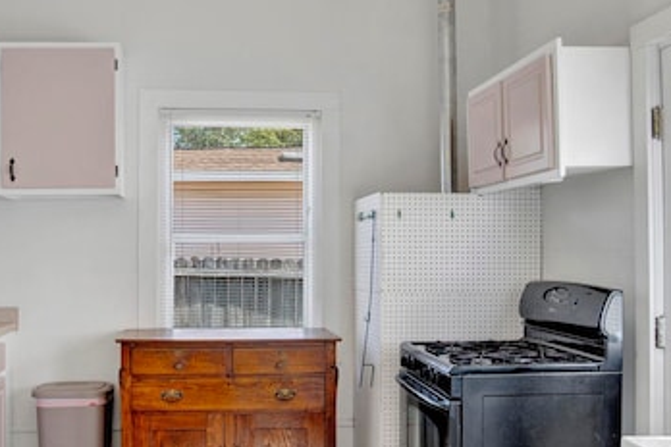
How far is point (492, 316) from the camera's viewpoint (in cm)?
352

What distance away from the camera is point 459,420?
2613 millimetres

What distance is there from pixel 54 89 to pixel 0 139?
1.19ft

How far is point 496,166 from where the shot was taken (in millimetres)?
3200

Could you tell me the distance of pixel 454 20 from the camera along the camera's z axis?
395 centimetres

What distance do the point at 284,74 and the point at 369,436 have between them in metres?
1.97

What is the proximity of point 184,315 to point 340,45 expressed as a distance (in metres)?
1.72

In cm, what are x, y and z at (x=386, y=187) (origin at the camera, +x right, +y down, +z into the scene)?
(27, -19, 406)

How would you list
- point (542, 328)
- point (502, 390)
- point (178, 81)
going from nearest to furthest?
point (502, 390) < point (542, 328) < point (178, 81)

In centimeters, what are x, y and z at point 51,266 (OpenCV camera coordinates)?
(-152, 23, 373)

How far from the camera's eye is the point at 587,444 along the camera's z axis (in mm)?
2698

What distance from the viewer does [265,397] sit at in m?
3.40

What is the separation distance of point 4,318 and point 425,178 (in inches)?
94.5

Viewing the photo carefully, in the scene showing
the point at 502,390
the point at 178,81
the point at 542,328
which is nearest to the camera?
the point at 502,390

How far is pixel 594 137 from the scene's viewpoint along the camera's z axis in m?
2.75

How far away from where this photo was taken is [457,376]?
2.63 m

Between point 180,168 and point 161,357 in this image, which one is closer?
point 161,357

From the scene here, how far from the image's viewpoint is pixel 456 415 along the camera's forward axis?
2622 millimetres

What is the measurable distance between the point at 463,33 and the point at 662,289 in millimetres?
2020

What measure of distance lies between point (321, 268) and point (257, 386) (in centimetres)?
84

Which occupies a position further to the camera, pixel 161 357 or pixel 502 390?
pixel 161 357

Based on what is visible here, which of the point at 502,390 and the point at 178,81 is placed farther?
the point at 178,81

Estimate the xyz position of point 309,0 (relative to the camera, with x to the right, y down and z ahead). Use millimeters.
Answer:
(-153, -1219, 4048)
